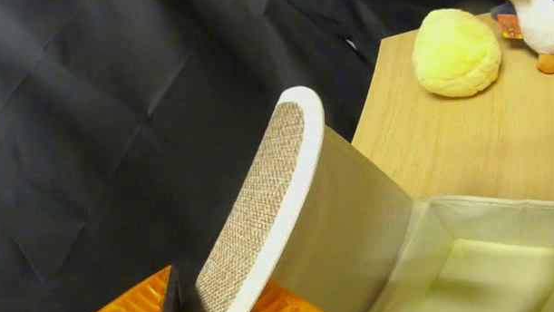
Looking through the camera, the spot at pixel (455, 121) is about 17.0 inches away.
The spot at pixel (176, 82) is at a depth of 28.0 inches.
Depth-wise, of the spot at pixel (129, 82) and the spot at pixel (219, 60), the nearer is the spot at pixel (129, 82).
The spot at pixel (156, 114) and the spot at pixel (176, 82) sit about 4.3 inches from each other.
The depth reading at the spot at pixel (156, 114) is 27.1 inches.
